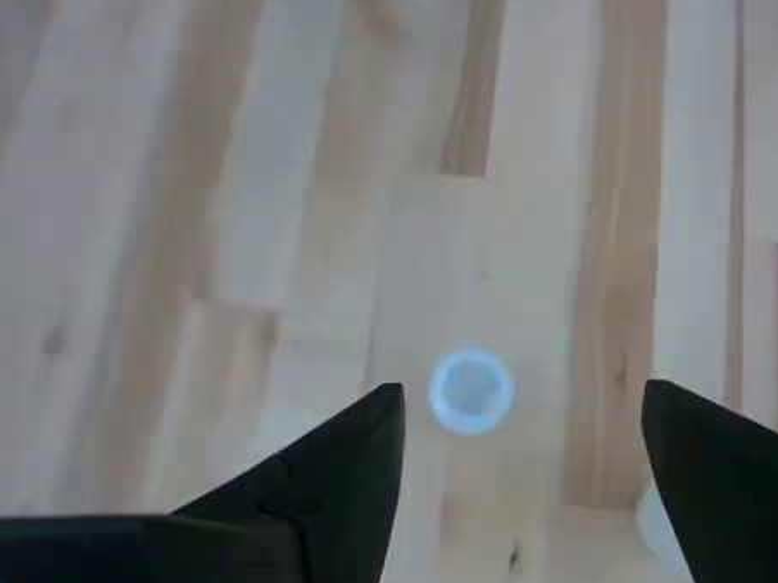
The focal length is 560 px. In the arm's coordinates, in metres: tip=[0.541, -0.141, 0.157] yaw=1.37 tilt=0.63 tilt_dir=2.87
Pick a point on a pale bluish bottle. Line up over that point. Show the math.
Pale bluish bottle: pixel (471, 390)
Going straight down, the gripper lands at: (481, 444)
Gap right in the image ≈ -0.007 m
Gap up in the image ≈ 0.016 m
Image right, in the arm's axes = (cos(yaw), sin(yaw)) = (cos(1.37), sin(1.37)) = (0.199, 0.980)
Image up, in the arm's axes = (-sin(yaw), cos(yaw)) = (-0.980, 0.199)
Move = gap right × image right + gap up × image up = -0.007 × (0.199, 0.980) + 0.016 × (-0.980, 0.199) = (-0.017, -0.004) m
Target = tip + move = (0.541, -0.141) + (-0.017, -0.004) = (0.524, -0.145) m
Length of the move = √((-0.017)² + (-0.004)²) = 0.017 m
Lined up to begin with (within 0.02 m)? 0.017 < 0.02, so yes
